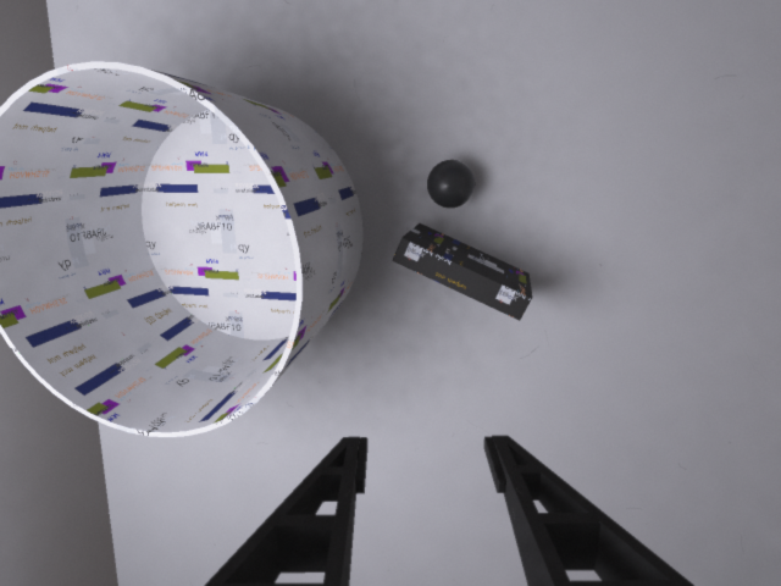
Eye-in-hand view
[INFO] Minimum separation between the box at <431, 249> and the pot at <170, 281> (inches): 1.6
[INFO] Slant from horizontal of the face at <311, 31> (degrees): 0
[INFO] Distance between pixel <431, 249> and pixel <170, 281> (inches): 11.7
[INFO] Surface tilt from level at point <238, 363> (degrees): 87
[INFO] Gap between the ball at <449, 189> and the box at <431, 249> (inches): 1.0
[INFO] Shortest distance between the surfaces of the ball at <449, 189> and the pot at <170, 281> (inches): 2.6
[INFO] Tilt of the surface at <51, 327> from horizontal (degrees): 88
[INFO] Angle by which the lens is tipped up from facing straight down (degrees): 20
